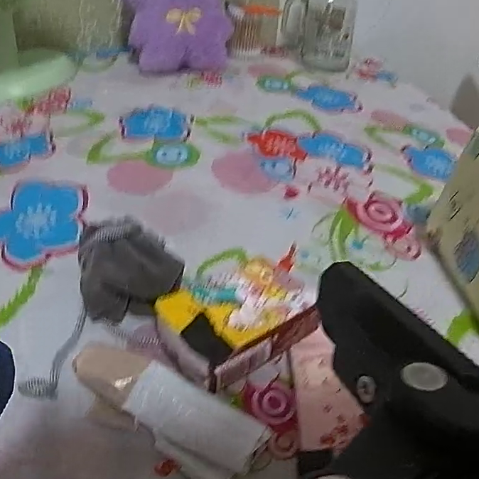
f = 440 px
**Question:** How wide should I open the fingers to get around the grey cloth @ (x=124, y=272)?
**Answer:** 55mm.

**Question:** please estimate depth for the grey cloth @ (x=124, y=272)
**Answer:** 226mm.

